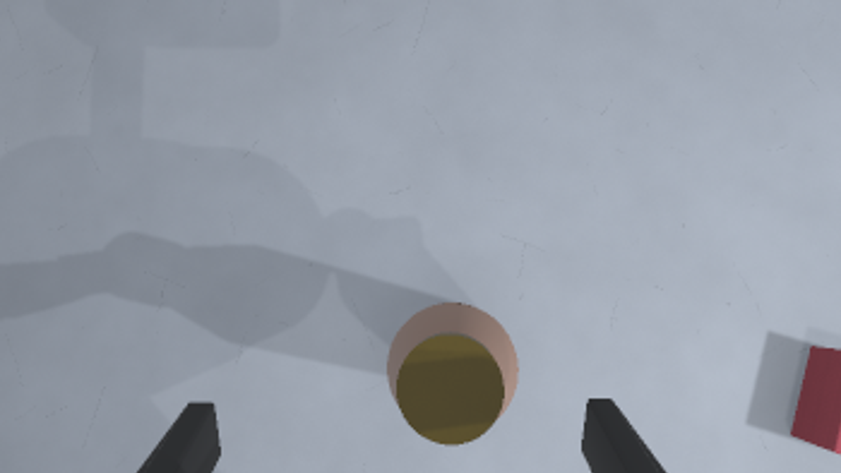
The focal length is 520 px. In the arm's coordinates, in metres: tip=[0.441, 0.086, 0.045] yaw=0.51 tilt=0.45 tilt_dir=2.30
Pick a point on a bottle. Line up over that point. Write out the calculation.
Bottle: at (452, 373)
Where the gripper would land: (411, 407)
Offset right in the image ≈ 0.011 m
Offset up in the image ≈ 0.010 m
Image right, in the arm's axes = (cos(yaw), sin(yaw)) = (cos(0.51), sin(0.51)) = (0.873, 0.488)
Image up, in the arm's axes = (-sin(yaw), cos(yaw)) = (-0.488, 0.873)
Move = offset right × image right + offset up × image up = 0.011 × (0.873, 0.488) + 0.010 × (-0.488, 0.873) = (0.005, 0.014) m
Target = tip + move = (0.441, 0.086) + (0.005, 0.014) = (0.446, 0.100) m
Distance to move = √(0.005² + 0.014²) = 0.015 m
Lined up to begin with (within 0.02 m)? 0.015 < 0.02, so yes
